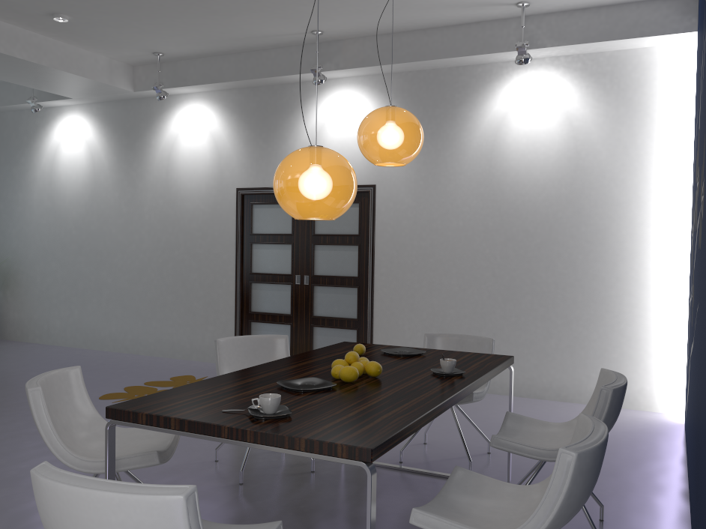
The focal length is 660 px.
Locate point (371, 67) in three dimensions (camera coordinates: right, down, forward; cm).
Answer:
(18, -197, 665)

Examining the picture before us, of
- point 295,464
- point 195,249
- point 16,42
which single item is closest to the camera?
point 295,464

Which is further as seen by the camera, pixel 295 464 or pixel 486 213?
pixel 486 213

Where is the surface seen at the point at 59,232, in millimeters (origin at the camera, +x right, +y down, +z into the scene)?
(-3929, -426, 8973)

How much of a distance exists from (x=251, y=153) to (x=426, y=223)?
7.44ft

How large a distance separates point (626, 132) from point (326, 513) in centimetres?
428

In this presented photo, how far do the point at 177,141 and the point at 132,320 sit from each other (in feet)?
7.60

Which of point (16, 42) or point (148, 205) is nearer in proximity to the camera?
point (16, 42)

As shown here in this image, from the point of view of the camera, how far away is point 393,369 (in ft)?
11.2

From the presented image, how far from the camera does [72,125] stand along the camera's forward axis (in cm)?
883

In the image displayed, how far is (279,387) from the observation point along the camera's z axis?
9.72ft

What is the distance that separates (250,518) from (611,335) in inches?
152

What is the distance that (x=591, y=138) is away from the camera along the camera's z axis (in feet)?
19.7

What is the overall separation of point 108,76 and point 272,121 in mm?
1950

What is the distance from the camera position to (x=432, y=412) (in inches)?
102

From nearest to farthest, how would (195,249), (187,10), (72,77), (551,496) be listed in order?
1. (551,496)
2. (187,10)
3. (72,77)
4. (195,249)

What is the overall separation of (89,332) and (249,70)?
4.09 meters

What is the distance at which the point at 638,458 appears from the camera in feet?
14.8

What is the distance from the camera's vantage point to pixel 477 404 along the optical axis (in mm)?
5979

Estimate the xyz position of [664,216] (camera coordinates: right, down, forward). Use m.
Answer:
(2.71, -0.41, 5.74)

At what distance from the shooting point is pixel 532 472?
346cm

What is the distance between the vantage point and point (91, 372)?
721 cm
